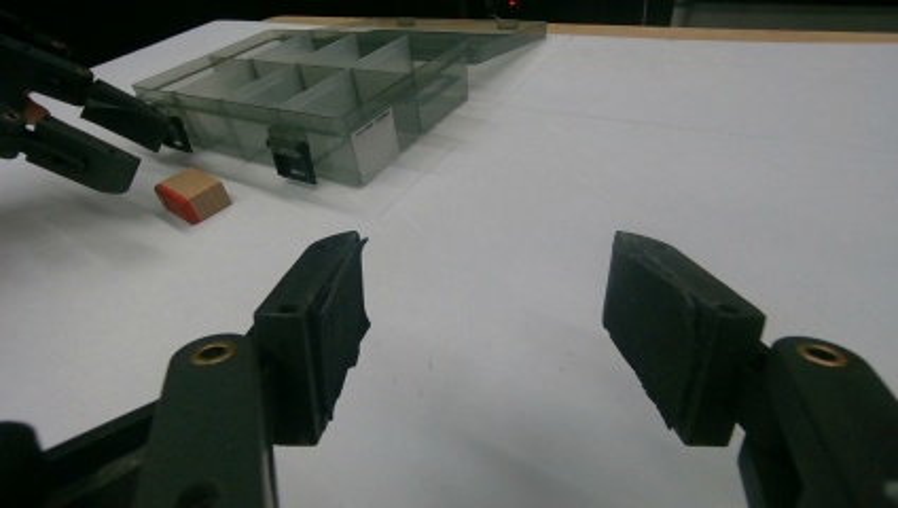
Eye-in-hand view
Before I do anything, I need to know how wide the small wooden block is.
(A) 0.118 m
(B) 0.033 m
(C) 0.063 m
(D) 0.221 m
B
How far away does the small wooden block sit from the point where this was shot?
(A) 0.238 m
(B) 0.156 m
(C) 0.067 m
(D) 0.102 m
A
